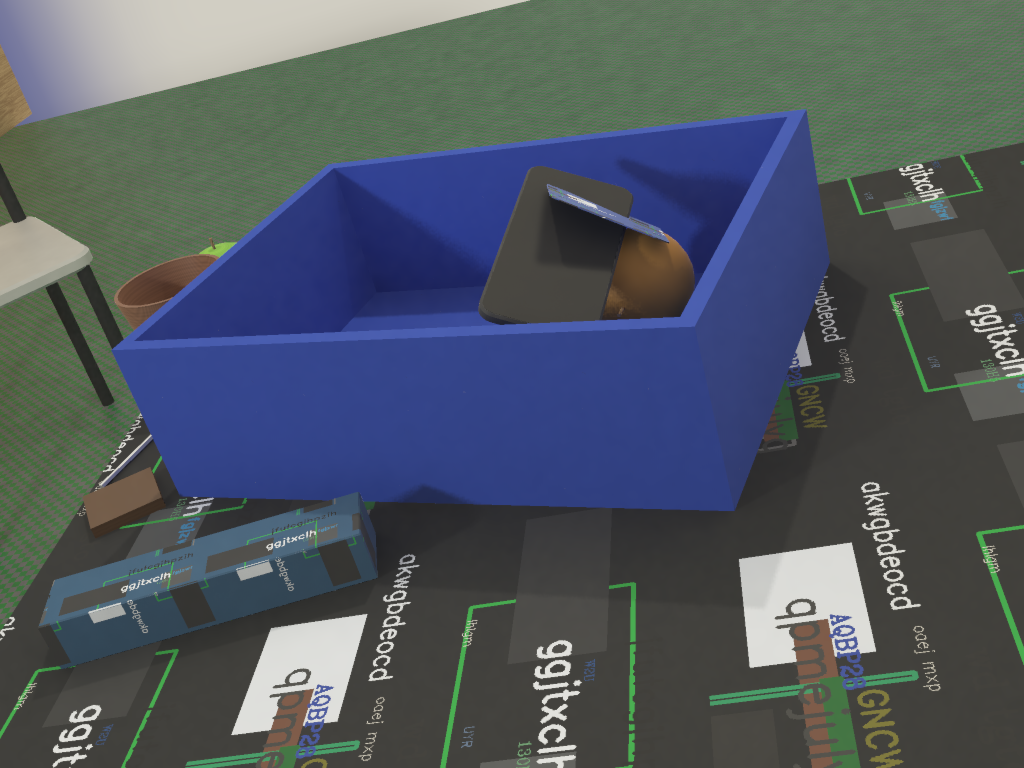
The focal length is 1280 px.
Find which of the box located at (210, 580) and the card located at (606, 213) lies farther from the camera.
the card
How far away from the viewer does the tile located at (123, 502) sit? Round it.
89cm
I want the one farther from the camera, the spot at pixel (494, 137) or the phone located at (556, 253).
the spot at pixel (494, 137)
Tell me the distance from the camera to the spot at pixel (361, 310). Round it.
108cm
